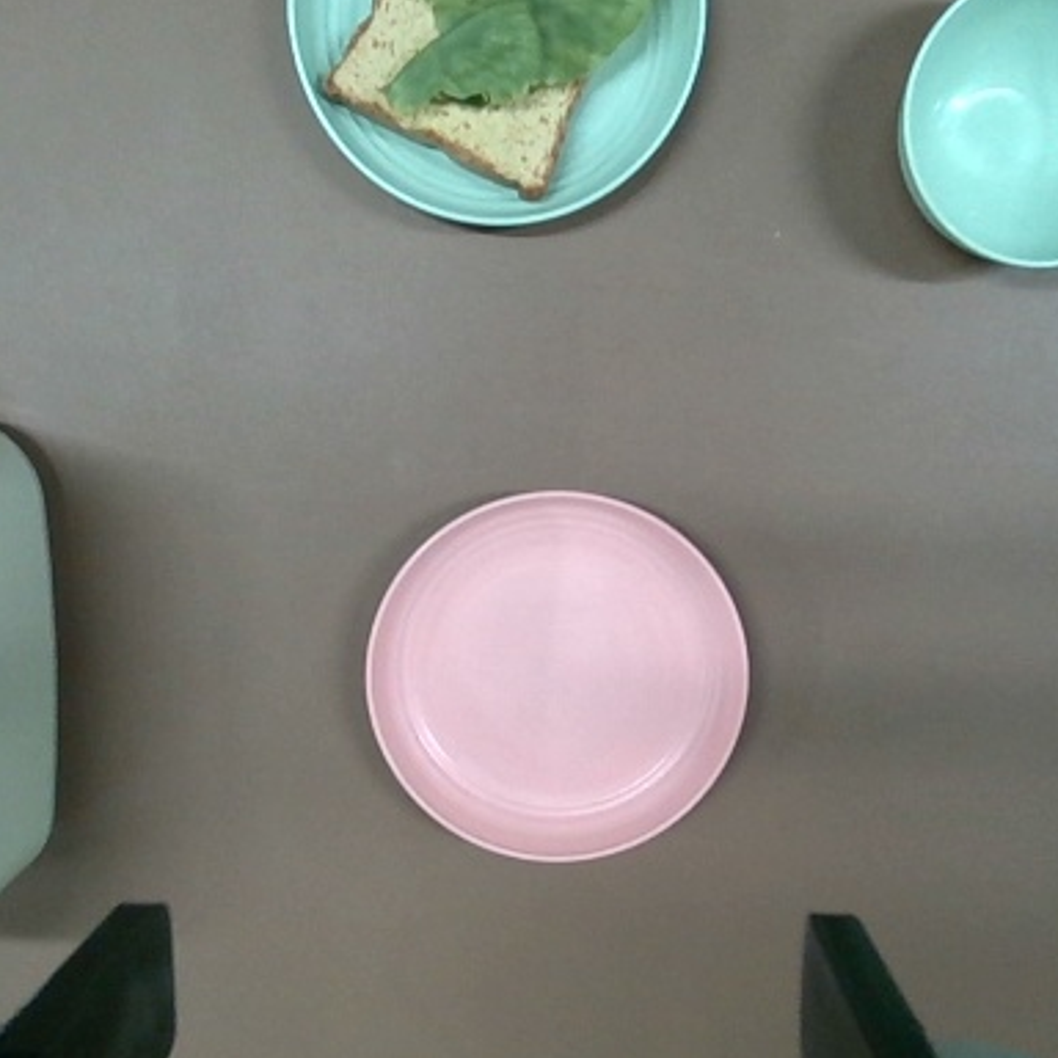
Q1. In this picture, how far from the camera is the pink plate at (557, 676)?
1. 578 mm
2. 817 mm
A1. 1.

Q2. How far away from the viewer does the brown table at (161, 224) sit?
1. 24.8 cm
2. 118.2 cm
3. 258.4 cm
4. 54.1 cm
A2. 4.

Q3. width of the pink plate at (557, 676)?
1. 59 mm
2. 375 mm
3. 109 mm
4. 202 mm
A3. 4.

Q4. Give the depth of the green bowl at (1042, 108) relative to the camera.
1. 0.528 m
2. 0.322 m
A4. 1.

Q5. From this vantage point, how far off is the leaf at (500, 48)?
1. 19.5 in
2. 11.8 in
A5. 1.

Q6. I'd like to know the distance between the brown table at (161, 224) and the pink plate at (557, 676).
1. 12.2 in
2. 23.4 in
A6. 1.

